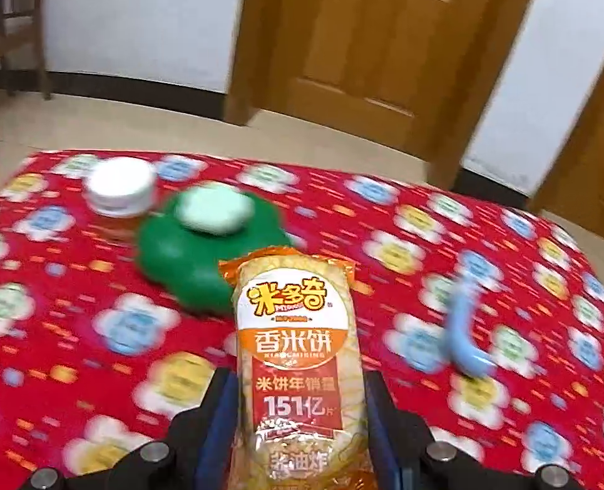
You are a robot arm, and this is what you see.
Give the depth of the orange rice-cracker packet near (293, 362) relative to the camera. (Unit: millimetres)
107 mm.
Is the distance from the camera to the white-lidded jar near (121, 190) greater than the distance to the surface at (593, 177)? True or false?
False.
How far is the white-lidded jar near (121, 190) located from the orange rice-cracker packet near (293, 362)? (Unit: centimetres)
15.5 cm.
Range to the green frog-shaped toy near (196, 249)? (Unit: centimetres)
20.1 cm.
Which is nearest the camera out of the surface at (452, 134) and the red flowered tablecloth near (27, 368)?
The red flowered tablecloth near (27, 368).
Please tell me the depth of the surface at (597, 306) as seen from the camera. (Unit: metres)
0.279 m.
